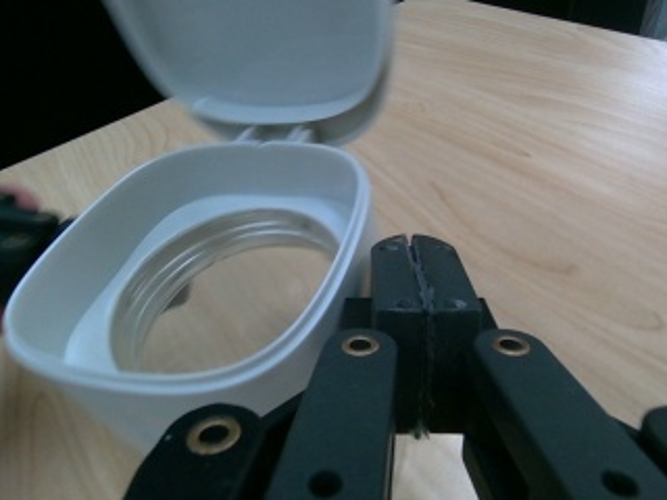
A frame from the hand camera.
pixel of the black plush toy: No black plush toy in view
pixel of the wooden table: (607,178)
